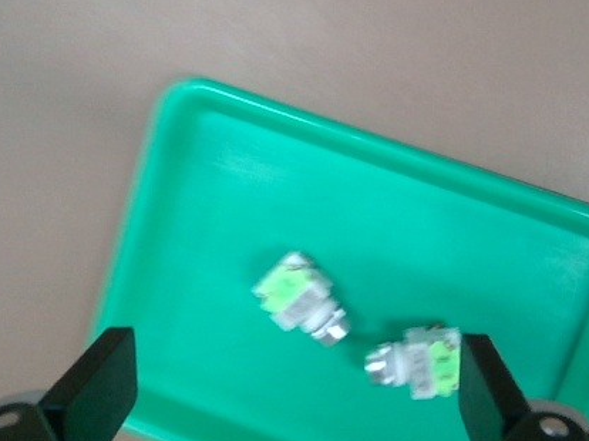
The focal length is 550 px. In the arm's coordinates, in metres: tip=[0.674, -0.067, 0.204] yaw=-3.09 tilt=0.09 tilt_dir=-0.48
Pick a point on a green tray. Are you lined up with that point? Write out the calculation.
Green tray: at (421, 236)
Spot straight below the gripper: (343, 232)
Offset right in the image ~ 0.054 m
Offset up in the image ~ -0.003 m
Image right, in the arm's axes = (cos(yaw), sin(yaw)) = (cos(-3.09), sin(-3.09)) = (-0.999, -0.052)
Image up, in the arm's axes = (-sin(yaw), cos(yaw)) = (0.052, -0.999)
Move = offset right * image right + offset up * image up = 0.054 * (-0.999, -0.052) + (-0.003) * (0.052, -0.999) = (-0.054, 0.000) m
Target = tip + move = (0.674, -0.067) + (-0.054, 0.000) = (0.620, -0.067) m
Length of the move = sqrt((-0.054)**2 + 0.000**2) = 0.054 m
Lined up (within 0.02 m)? 0.054 >= 0.02, so no
